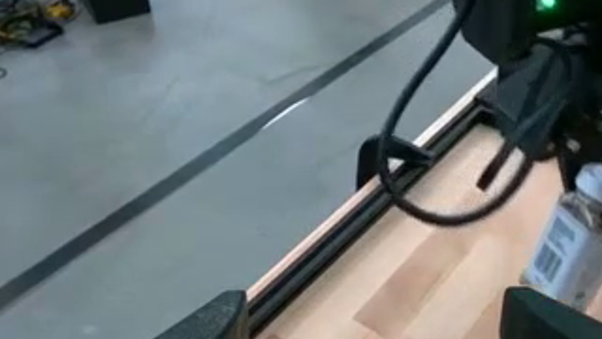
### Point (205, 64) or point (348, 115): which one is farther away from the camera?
point (205, 64)

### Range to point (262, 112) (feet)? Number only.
7.9

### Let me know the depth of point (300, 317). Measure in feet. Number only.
1.7

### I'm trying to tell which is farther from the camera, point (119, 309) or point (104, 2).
point (104, 2)

